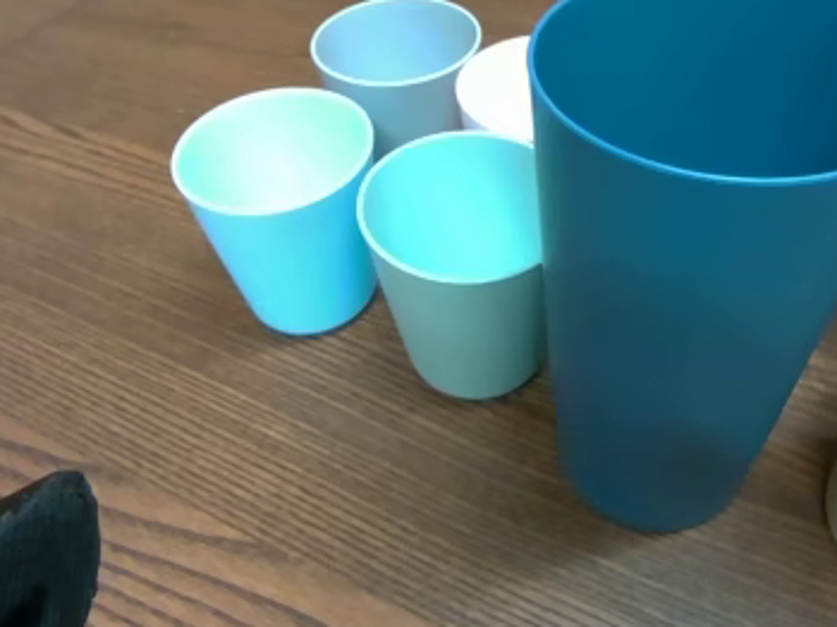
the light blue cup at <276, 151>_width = 5.7 centimetres.
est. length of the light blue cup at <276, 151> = 10.0 centimetres.
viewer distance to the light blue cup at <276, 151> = 33.1 centimetres.
